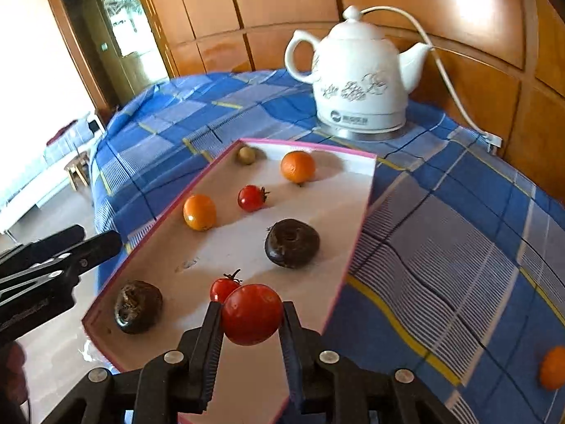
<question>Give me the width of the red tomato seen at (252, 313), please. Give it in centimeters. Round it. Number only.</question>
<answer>3</answer>
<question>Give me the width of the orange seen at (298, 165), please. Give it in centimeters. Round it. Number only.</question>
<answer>4</answer>
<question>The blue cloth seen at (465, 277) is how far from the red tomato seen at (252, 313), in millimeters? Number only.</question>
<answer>204</answer>
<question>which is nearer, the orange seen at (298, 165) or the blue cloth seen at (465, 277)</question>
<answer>blue cloth</answer>
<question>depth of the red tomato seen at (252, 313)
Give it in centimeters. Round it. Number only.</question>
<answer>10</answer>
